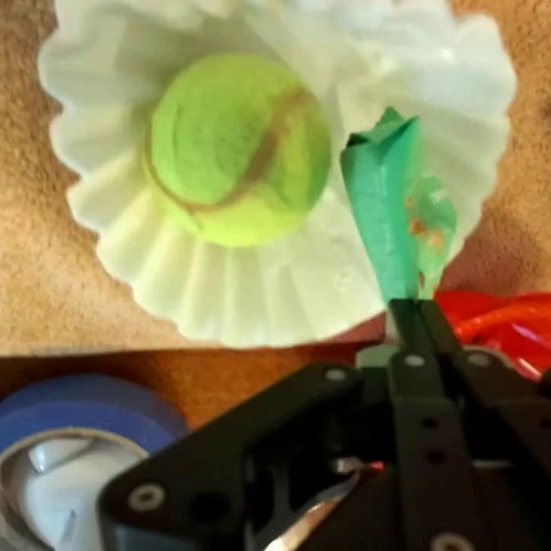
Ignore everything else; how wide is the yellow-green ball, in inches?
=> About 2.2 inches
Identify the one closer to the camera: the white plate or the yellow-green ball.
=> The yellow-green ball
how far away is the blue tape roll from the camera in this shot
Use inches.
=> About 9.4 inches
